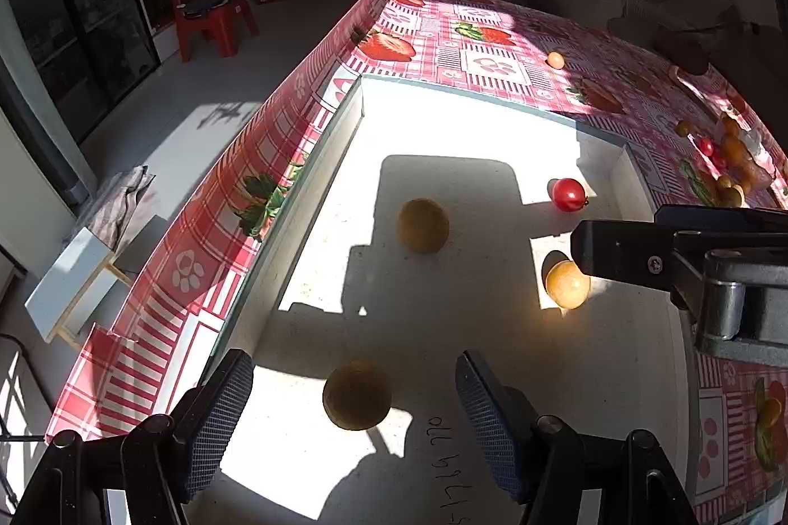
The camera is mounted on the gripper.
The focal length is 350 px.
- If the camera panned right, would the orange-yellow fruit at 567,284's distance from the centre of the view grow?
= no
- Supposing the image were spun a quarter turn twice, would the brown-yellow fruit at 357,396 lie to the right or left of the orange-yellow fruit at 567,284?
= right
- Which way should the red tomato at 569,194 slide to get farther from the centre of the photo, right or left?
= right
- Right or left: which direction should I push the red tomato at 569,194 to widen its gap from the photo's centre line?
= right
